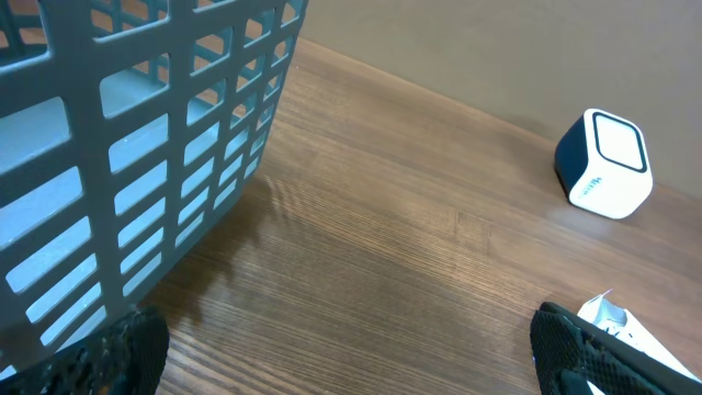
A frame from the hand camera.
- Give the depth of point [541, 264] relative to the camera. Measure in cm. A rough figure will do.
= 36
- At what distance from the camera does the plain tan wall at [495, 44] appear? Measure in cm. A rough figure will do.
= 52
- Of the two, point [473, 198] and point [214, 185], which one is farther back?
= point [473, 198]
